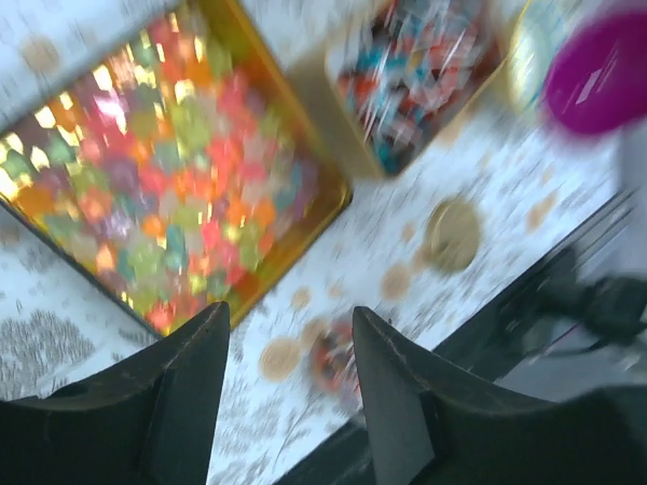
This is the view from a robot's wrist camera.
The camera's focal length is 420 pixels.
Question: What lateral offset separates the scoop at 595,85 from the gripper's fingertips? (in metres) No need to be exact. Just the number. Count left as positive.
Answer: -0.16

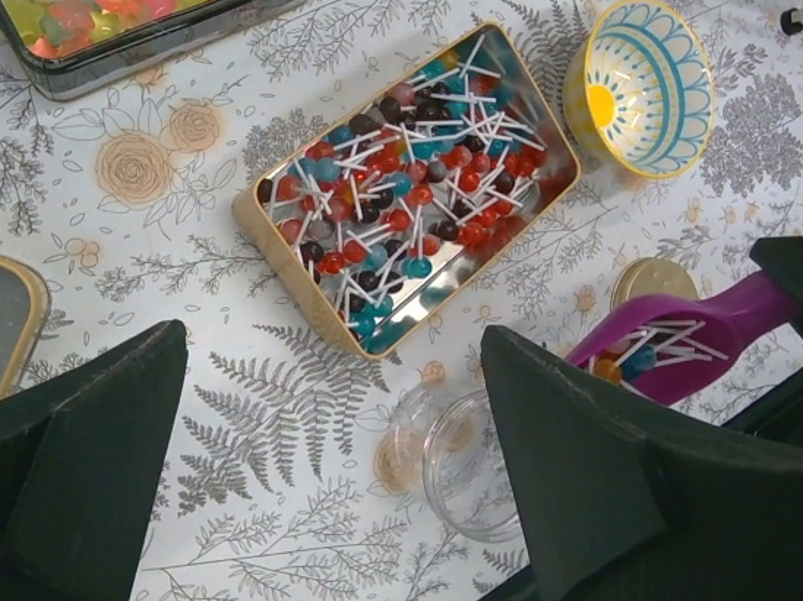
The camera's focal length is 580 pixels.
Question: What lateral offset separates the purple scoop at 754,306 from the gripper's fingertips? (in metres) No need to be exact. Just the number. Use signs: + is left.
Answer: -0.20

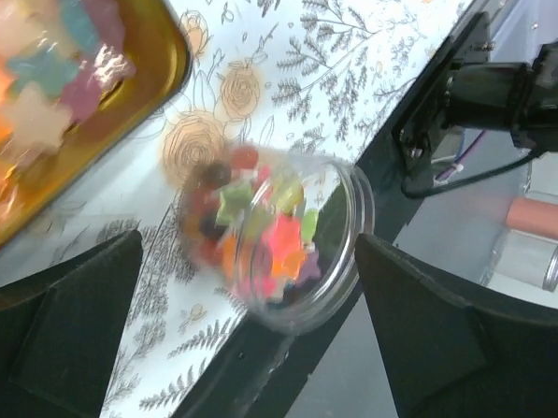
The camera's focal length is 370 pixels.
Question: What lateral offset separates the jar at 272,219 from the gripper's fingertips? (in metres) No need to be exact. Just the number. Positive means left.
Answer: -0.01

